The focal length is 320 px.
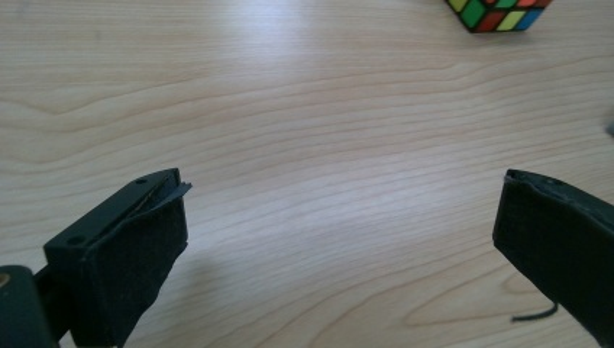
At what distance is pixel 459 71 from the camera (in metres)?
0.202

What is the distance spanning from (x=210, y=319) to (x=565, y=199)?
0.109 m

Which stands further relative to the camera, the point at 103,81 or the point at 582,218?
the point at 103,81

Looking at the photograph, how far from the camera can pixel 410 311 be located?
12.3cm

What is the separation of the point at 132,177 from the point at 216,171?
33 mm

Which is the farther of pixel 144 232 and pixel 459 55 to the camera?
pixel 459 55

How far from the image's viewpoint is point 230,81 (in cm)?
16.4

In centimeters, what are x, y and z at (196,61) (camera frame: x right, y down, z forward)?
(-5.9, -6.0, 16.7)

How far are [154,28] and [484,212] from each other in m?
0.199

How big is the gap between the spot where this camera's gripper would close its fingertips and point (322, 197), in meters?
0.030

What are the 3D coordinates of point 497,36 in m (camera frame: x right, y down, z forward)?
(0.141, -0.101, 0.230)

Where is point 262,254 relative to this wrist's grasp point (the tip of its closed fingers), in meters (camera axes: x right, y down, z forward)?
(-0.027, 0.030, 0.012)

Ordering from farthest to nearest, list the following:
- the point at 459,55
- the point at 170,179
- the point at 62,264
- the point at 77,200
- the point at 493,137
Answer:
the point at 459,55, the point at 493,137, the point at 77,200, the point at 170,179, the point at 62,264

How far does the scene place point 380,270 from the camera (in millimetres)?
129

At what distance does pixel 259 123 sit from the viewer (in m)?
0.154

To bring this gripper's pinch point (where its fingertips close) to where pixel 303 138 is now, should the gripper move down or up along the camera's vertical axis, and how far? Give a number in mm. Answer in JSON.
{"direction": "up", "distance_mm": 19}

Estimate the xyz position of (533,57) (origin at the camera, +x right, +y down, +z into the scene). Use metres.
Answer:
(0.164, -0.084, 0.225)

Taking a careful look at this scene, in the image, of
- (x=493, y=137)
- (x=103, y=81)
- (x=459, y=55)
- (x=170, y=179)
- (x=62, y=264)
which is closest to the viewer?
(x=62, y=264)

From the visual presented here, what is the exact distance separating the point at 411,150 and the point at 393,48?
0.078 m

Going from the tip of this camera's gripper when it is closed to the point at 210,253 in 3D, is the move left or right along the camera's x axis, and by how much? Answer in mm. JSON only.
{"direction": "left", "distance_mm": 47}

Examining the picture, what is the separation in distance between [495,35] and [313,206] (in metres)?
0.202

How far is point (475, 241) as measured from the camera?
143 millimetres

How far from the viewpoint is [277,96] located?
0.540ft

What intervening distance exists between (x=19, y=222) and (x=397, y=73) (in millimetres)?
194

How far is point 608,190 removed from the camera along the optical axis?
17.3 centimetres

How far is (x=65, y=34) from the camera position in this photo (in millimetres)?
160
